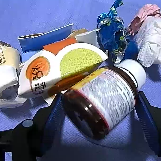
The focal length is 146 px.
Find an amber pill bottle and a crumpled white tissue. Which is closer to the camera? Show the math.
Amber pill bottle: at (103, 97), depth ≈ 9.0 cm
Crumpled white tissue: at (152, 41), depth ≈ 13.6 cm
Compare the depths: 9.0 < 13.6
Closer: amber pill bottle
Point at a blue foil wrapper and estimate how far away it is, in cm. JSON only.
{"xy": [114, 31], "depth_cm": 13.6}
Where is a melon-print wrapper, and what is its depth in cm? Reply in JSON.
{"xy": [62, 69], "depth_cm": 10.9}
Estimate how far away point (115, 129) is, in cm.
12.3
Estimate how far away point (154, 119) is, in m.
0.080
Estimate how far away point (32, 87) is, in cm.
10.0
